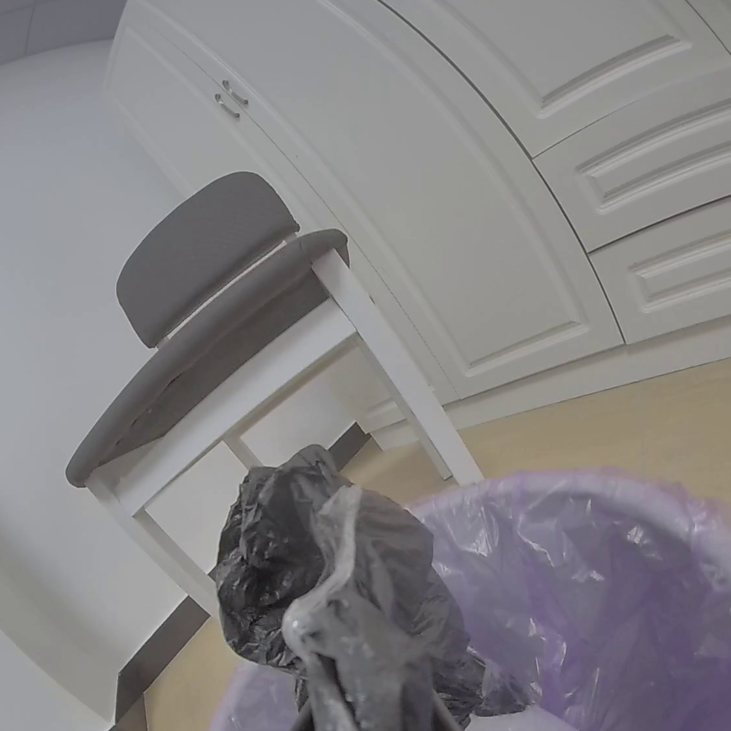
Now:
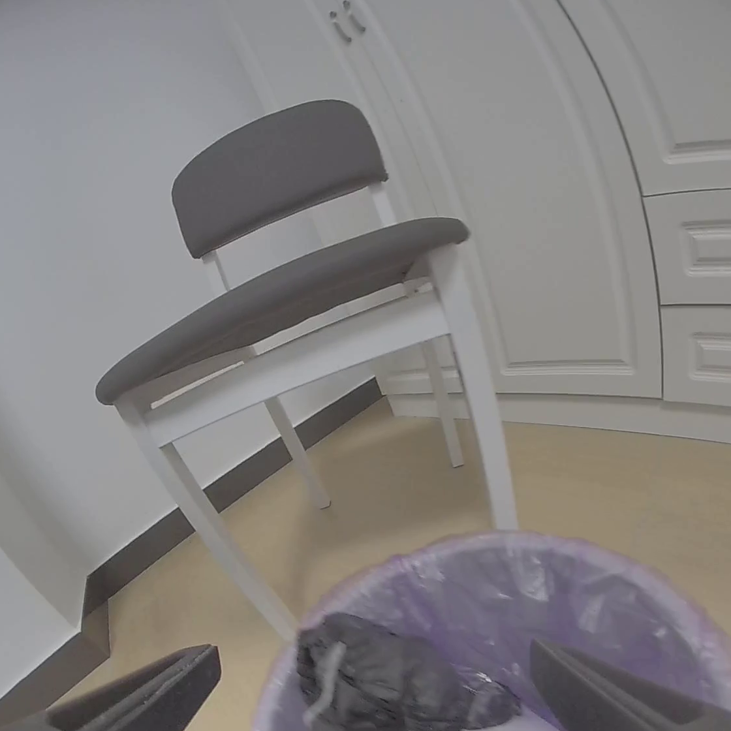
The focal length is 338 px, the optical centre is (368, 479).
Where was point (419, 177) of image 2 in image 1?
[333, 219]
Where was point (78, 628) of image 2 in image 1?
[113, 722]
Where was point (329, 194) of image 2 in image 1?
[252, 258]
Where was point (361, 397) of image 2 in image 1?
[349, 443]
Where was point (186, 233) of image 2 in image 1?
[136, 326]
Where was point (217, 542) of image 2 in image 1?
[208, 598]
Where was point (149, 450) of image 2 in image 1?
[125, 522]
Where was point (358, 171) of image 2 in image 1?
[271, 229]
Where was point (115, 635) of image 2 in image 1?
[152, 725]
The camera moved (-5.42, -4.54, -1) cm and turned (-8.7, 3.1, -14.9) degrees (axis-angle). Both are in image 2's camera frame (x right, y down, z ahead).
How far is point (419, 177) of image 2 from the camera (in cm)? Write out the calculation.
Same point in image 1: (333, 219)
Lens distortion: too large to triangulate
Depth ≈ 56.5 cm
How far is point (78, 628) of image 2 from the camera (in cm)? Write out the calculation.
Same point in image 1: (113, 722)
Lens distortion: too large to triangulate
Depth ≈ 54.6 cm
